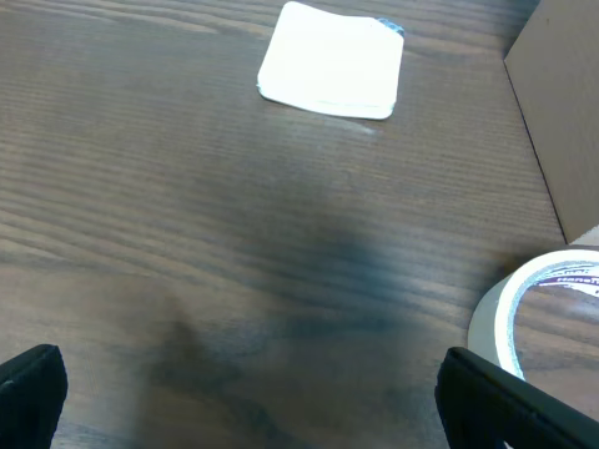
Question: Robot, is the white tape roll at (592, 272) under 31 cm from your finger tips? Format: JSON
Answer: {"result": true}

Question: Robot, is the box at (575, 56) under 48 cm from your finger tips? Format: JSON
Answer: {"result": true}

